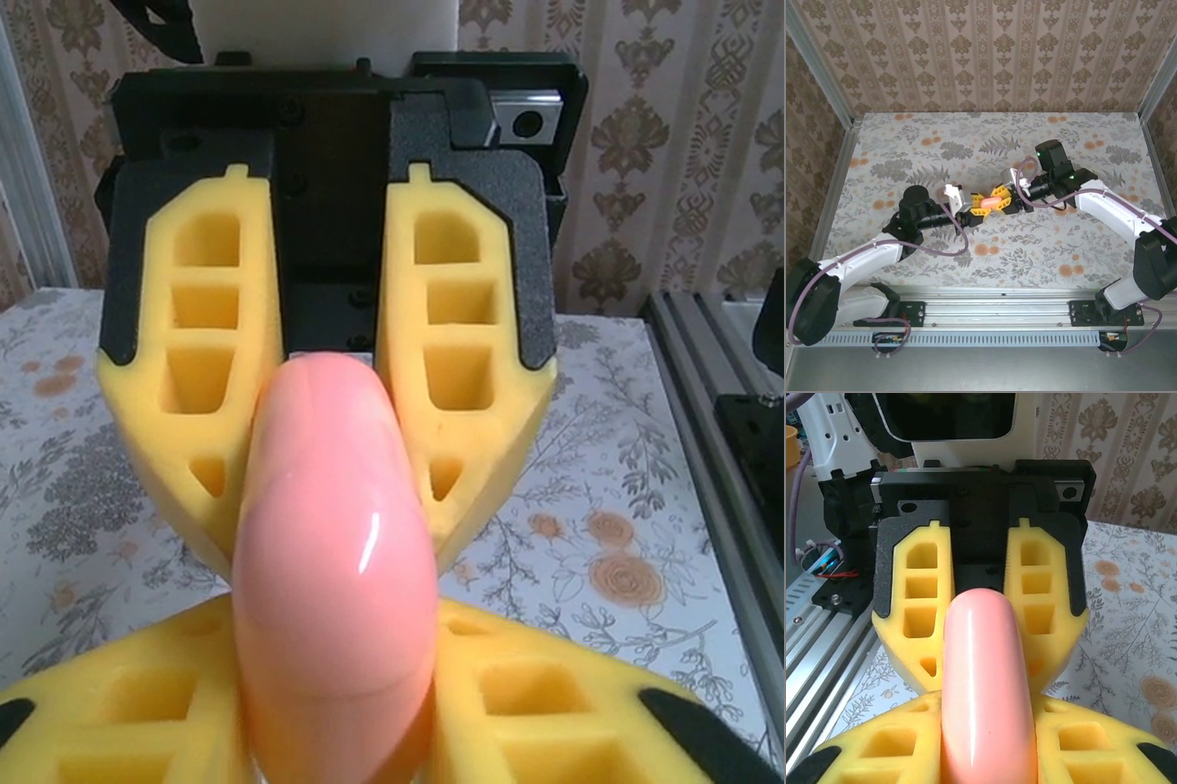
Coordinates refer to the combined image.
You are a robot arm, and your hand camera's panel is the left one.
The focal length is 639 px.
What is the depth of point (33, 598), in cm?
37.9
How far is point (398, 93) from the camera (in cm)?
11.6
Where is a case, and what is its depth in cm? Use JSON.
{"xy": [334, 555], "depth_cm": 5.8}
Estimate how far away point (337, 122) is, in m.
0.12
